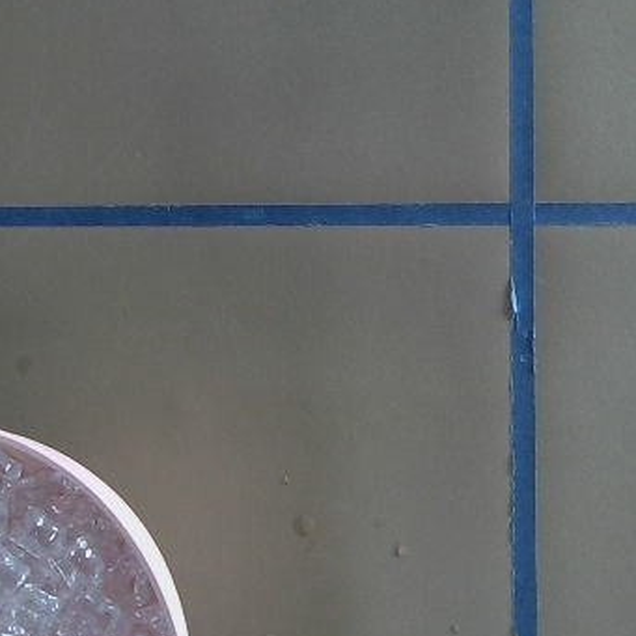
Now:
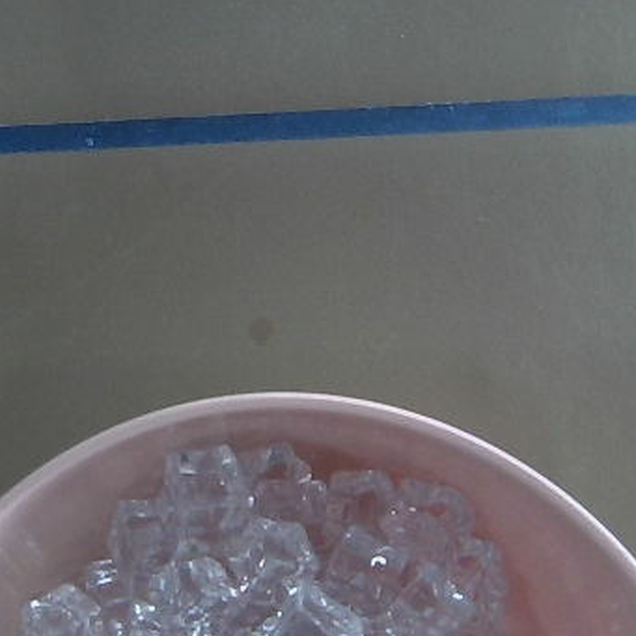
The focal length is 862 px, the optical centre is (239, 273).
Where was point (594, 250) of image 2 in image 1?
[260, 319]
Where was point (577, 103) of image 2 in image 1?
[257, 209]
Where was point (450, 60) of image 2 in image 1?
[169, 173]
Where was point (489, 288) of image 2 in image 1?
[184, 342]
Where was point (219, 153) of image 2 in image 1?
[3, 234]
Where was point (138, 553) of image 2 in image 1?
out of view
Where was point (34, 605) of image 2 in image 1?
out of view
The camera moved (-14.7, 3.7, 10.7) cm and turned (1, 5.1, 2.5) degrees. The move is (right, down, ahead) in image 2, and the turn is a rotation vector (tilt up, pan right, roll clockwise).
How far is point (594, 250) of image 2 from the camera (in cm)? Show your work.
In image 1: (260, 319)
Lens distortion: small
Corrected for the turn = (260, 319) rotated by (-1, -5.1, -2.5) degrees = (186, 335)
Disparity in x = 186 - 594 = -408 px
Pixels from centre = 186 - 239 = -53 px
Depth = (focal length * move right - pixels from centre * move ahead) / disparity = (862 * (-14.7) - (-53) * 10.7) / (-408) = (-12671.4 - (-567.1)) / (-408) = -12104.3 / (-408) = 29.7 cm
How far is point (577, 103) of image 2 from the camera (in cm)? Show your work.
In image 1: (257, 209)
Lens distortion: small
Corrected for the turn = (257, 209) rotated by (-1, -5.1, -2.5) degrees = (178, 225)
Disparity in x = 178 - 577 = -399 px
Pixels from centre = 178 - 239 = -61 px
Depth = (focal length * move right - pixels from centre * move ahead) / disparity = (862 * (-14.7) - (-61) * 10.7) / (-399) = (-12671.4 - (-652.7)) / (-399) = -12018.7 / (-399) = 30.1 cm
